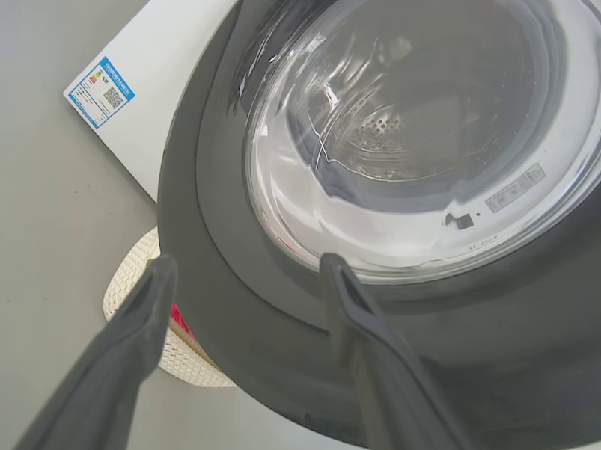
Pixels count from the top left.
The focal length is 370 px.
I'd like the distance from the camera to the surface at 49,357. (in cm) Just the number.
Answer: 41.8
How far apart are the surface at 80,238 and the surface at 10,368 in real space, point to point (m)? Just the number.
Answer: 0.204
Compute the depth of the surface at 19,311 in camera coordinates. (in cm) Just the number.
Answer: 40.2
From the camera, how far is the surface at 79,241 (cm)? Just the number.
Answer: 51.0
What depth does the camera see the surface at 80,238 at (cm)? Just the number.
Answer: 51.2
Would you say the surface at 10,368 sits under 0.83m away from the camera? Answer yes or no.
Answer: Yes.
